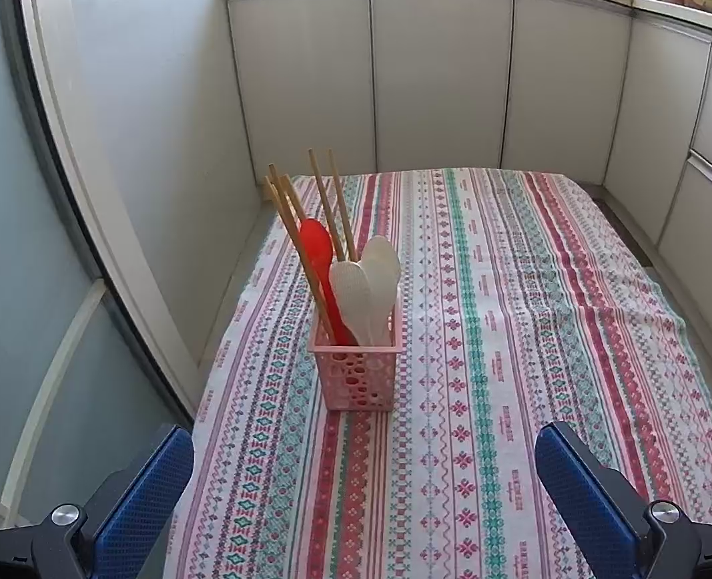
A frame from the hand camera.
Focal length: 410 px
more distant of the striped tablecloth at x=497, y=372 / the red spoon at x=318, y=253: The striped tablecloth
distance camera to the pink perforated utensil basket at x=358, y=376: 14.0 inches
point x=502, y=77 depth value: 41.5 inches
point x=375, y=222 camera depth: 26.2 inches
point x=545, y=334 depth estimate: 18.1 inches
